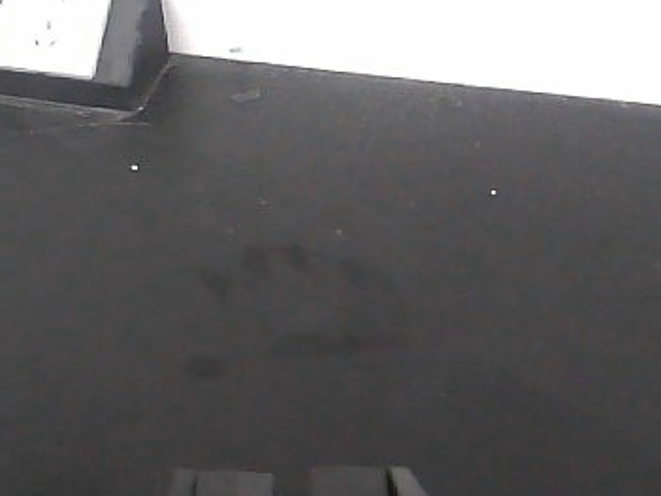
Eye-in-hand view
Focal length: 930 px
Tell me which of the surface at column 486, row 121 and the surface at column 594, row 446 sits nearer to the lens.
surface at column 594, row 446
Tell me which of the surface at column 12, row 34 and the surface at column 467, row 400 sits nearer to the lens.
surface at column 467, row 400
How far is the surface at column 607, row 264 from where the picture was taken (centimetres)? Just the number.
62.3
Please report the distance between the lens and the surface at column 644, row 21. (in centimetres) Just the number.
71.1
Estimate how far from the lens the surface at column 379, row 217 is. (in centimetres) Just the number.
65.1
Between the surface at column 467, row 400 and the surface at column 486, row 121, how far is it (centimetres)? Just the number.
27.8
